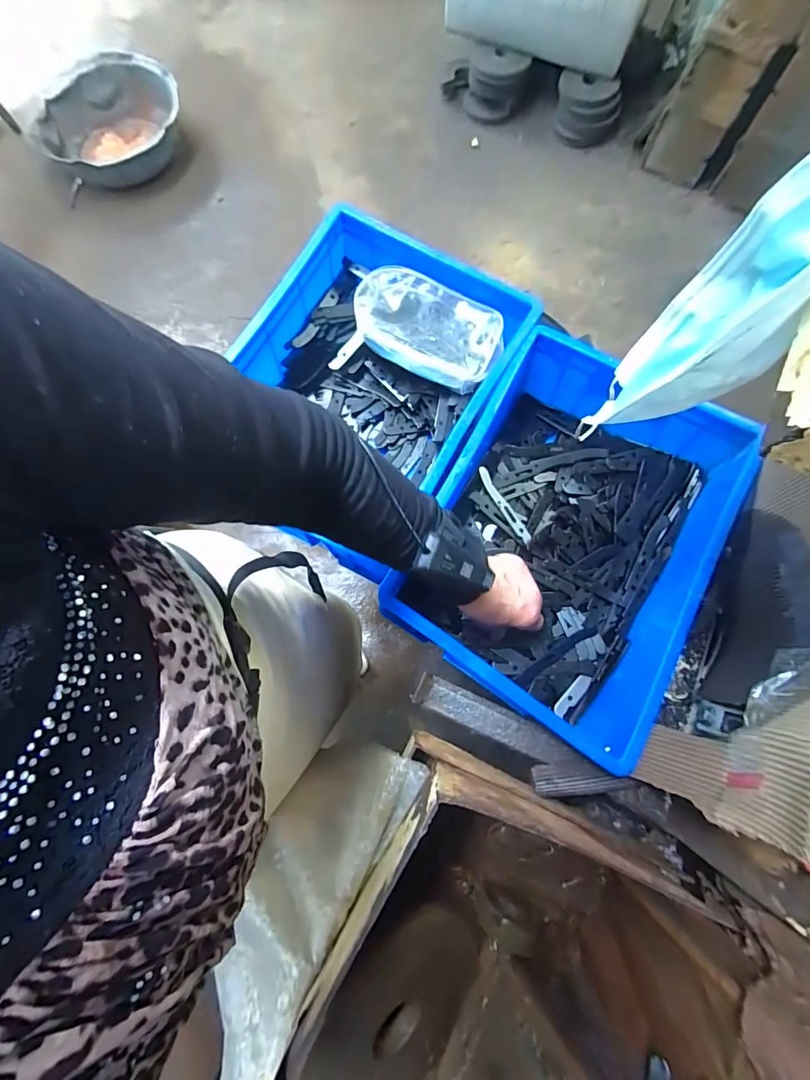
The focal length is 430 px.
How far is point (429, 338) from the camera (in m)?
0.547
